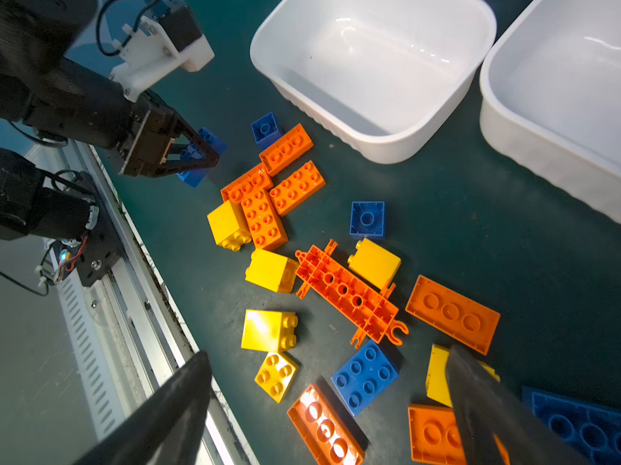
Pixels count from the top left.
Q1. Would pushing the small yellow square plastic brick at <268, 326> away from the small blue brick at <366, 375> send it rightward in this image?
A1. No.

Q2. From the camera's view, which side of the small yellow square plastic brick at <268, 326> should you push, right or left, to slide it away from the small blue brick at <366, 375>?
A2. Right.

